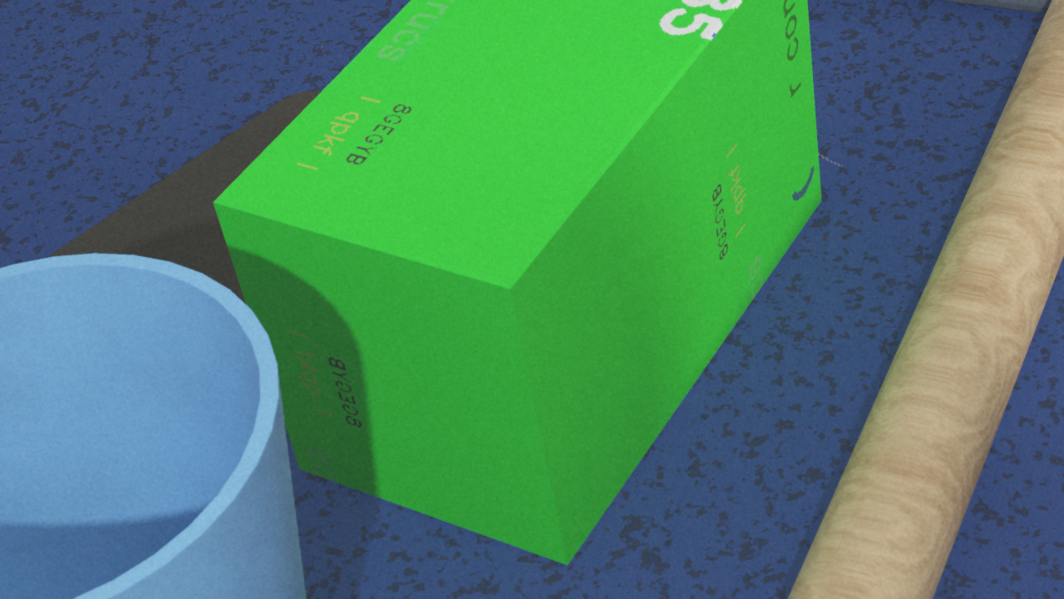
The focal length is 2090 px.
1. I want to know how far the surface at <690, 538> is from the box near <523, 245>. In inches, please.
3.2
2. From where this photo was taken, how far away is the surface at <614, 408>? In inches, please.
16.7
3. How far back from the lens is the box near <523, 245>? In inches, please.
15.0
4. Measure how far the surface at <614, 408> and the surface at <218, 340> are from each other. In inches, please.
3.8
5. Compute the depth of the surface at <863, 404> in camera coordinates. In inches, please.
17.6
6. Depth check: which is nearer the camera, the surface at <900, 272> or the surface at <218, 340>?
surface at <218, 340>
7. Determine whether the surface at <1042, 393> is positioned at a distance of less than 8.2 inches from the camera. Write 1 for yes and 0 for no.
0
